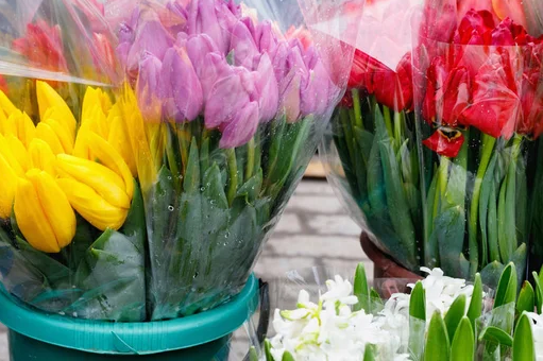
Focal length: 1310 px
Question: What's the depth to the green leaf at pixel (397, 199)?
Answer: approximately 1.47 meters

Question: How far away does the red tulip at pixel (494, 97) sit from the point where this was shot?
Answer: approximately 1.34 meters

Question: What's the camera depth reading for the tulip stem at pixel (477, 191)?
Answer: approximately 1.40 meters

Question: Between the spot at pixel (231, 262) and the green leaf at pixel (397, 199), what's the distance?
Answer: approximately 0.24 meters

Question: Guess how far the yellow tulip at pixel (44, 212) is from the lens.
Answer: approximately 1.25 meters

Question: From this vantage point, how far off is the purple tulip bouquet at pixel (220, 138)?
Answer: approximately 1.24 meters

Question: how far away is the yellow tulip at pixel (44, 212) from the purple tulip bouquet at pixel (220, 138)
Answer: approximately 0.18 meters

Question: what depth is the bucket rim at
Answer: approximately 1.31 meters

